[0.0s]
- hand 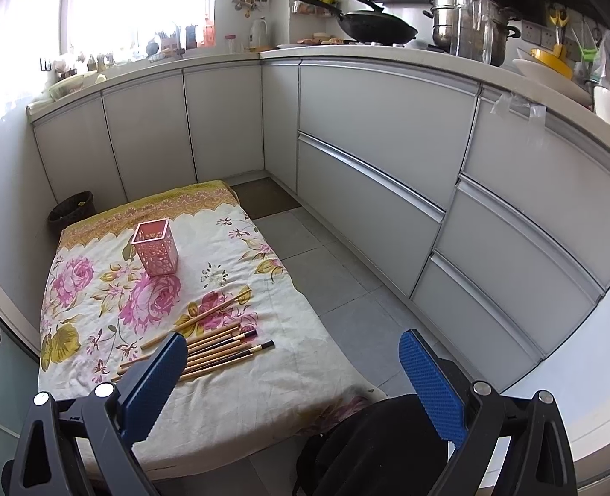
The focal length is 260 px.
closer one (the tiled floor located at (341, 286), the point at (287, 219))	the tiled floor located at (341, 286)
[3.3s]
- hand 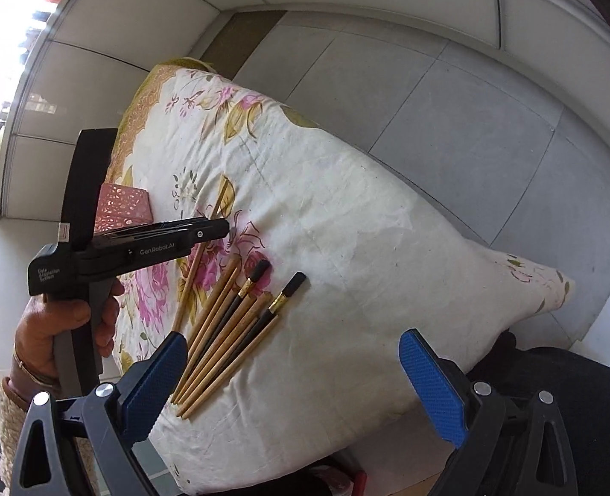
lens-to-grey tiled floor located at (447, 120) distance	0.42 m
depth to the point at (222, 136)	0.27 m
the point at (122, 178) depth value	0.45 m
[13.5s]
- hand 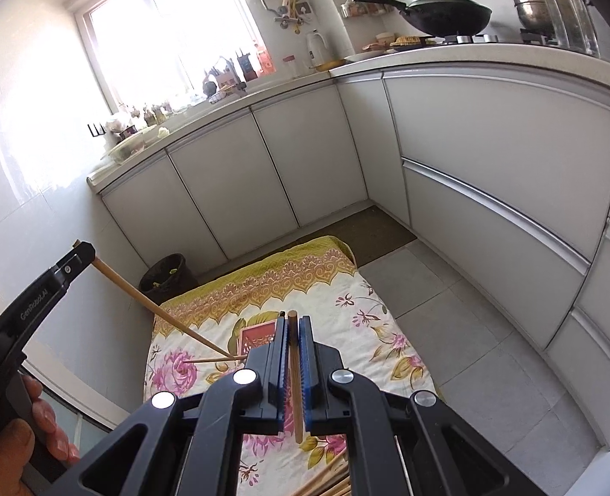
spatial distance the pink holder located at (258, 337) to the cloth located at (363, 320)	0.22 m
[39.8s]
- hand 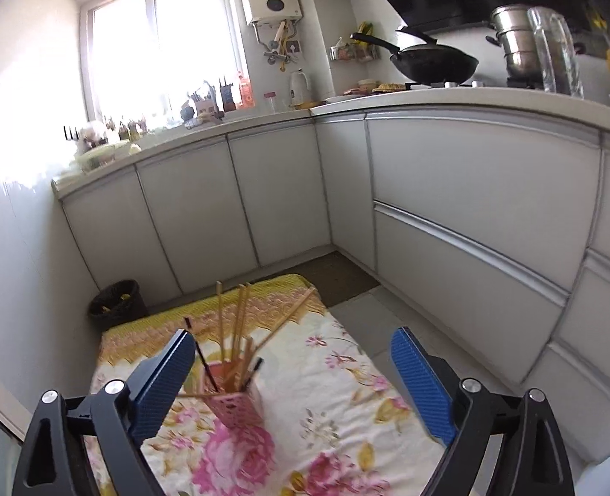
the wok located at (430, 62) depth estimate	0.62 m
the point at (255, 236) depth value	1.22 m
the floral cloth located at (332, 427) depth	0.34 m
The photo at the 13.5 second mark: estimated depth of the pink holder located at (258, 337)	0.47 m
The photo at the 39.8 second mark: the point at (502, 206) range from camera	0.46 m
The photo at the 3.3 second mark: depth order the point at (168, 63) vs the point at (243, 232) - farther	the point at (168, 63)
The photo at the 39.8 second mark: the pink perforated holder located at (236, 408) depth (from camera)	0.34 m
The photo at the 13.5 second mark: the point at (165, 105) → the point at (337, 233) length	1.34 m
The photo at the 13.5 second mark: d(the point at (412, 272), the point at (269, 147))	0.81 m
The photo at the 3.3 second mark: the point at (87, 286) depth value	0.13 m
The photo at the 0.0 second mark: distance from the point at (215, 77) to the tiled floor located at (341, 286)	1.14 m
